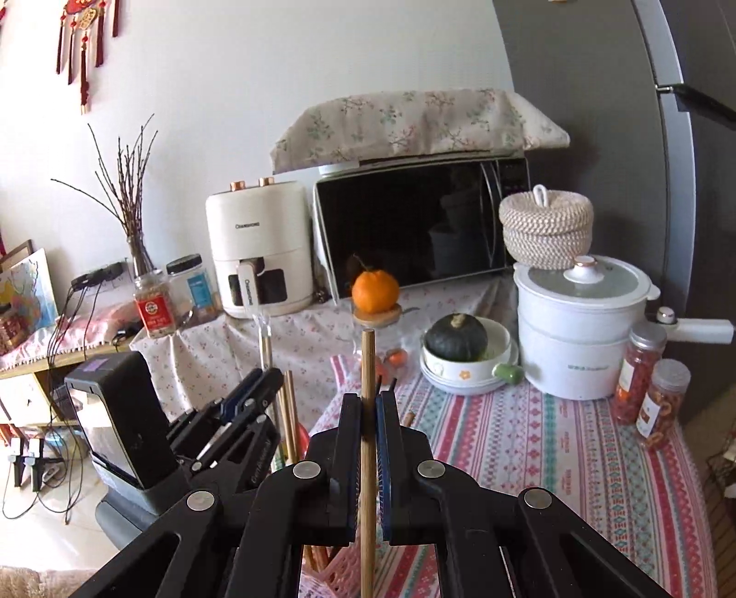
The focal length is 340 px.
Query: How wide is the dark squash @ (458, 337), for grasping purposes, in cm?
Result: 10.6cm
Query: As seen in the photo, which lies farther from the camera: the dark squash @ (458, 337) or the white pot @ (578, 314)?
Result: The dark squash is the more distant one.
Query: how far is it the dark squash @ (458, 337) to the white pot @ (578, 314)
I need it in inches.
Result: I get 7.8in.
